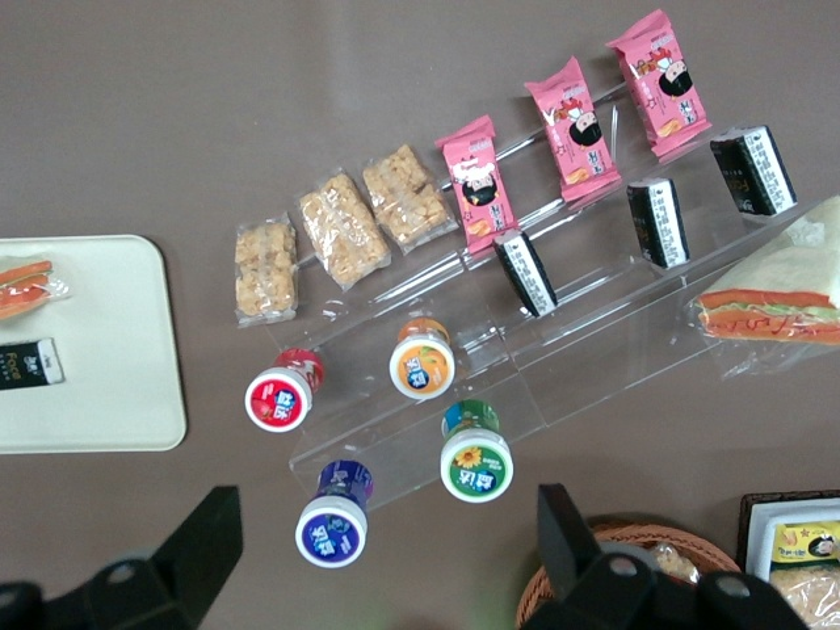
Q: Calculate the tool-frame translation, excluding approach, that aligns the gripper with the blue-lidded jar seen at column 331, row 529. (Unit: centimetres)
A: Left 6.5 cm; down 14.3 cm.
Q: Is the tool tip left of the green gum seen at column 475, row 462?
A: Yes.
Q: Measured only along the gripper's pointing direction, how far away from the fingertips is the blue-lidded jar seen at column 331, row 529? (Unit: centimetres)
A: Approximately 22.2 cm.
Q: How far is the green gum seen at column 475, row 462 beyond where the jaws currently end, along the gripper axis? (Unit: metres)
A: Approximately 0.213 m.
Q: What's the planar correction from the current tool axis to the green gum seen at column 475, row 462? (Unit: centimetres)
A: Right 4.6 cm; down 8.4 cm.
